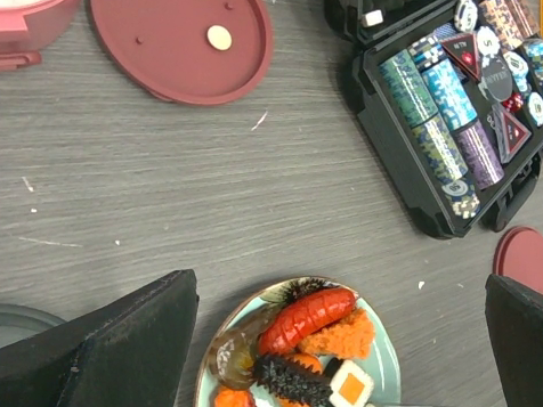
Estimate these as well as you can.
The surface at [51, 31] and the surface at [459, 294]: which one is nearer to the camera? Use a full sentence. Between the surface at [51, 31] and the surface at [459, 294], the one closer to the camera is the surface at [51, 31].
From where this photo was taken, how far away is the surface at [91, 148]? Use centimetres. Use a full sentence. The range from the camera to the surface at [91, 148] is 37 cm.
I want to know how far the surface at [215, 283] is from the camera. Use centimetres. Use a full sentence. The distance from the camera to the surface at [215, 283] comes out to 40 cm.
